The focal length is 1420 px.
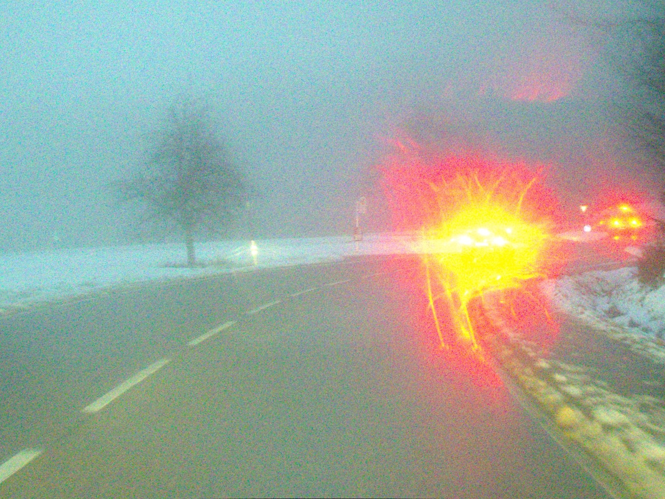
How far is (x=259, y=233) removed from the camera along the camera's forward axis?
158 ft

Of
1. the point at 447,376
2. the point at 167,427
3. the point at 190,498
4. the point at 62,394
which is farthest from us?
the point at 447,376

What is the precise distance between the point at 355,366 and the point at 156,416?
4771 millimetres

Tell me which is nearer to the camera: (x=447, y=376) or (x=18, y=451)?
(x=18, y=451)

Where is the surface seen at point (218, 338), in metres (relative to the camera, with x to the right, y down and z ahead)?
(-1.43, 1.11, 17.91)

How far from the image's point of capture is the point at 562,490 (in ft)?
27.5

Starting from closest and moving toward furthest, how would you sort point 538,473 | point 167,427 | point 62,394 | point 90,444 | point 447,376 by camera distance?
point 538,473 < point 90,444 < point 167,427 < point 62,394 < point 447,376

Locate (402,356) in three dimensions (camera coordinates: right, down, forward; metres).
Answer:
(0.81, 1.23, 16.45)

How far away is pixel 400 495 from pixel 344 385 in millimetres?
5313

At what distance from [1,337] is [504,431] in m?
9.42

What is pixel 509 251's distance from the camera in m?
54.5

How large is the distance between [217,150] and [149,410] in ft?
159

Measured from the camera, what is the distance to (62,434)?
9876 mm

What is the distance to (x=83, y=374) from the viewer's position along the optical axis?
13.7 metres

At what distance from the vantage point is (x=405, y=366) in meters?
15.4

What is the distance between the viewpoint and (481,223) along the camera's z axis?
54.9 m

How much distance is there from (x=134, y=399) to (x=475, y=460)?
154 inches

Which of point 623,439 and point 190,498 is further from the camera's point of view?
point 623,439

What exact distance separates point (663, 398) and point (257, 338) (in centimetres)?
705

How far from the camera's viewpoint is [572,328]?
20455 millimetres

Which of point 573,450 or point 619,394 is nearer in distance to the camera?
point 573,450

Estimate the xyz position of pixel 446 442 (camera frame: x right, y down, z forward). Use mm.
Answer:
(798, 1340, 9979)

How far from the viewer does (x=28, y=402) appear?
37.4ft
